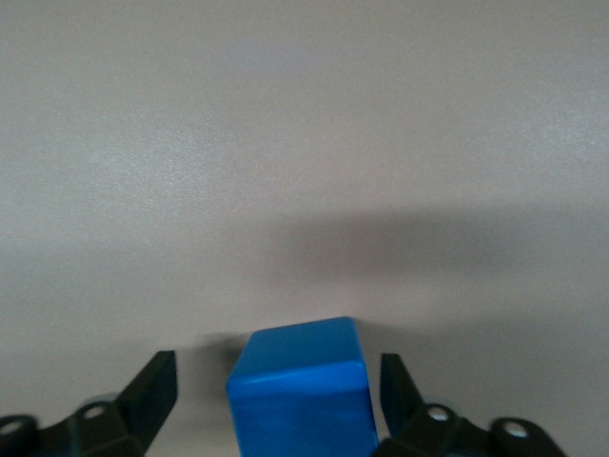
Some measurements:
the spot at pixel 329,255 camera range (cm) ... 17.1
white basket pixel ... not visible
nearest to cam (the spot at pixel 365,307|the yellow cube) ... not found
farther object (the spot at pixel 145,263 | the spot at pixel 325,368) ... spot at pixel 145,263
